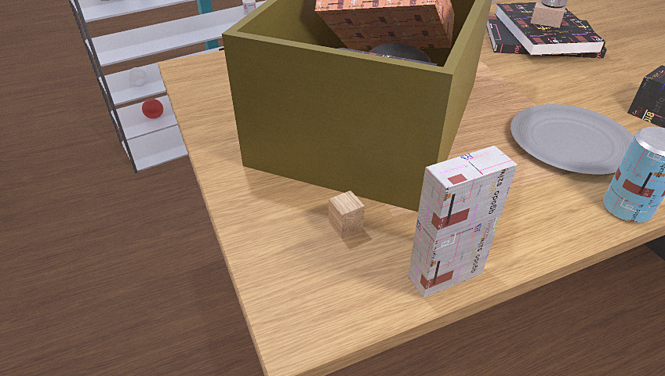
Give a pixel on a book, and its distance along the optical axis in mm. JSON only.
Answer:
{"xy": [547, 36], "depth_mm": 1025}

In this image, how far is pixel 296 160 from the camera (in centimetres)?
71.5

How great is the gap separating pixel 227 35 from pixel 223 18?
4.755 ft

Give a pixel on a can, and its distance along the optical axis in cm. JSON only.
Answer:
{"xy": [639, 178], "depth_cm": 62.5}

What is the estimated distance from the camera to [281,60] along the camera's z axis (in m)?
0.614

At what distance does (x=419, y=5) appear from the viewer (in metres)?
0.700

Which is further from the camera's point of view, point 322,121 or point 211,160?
point 211,160

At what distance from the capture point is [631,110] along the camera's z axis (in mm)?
874

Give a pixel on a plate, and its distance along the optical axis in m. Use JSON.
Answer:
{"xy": [572, 138], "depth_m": 0.816}

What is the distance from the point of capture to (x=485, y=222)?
0.529 metres

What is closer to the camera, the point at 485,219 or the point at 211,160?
the point at 485,219

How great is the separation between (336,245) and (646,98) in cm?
63.0

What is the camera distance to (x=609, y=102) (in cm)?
91.1

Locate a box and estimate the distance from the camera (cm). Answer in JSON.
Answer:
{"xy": [389, 22], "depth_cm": 76.8}

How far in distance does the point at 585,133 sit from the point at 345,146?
0.450 metres

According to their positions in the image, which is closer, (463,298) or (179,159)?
(463,298)

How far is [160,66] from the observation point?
102.2 centimetres

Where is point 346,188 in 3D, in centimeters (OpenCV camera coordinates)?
(2.0, 0.1, 71.2)

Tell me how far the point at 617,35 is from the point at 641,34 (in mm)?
60

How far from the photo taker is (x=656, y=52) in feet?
3.503

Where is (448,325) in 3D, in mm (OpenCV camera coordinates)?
(344, 407, 1418)
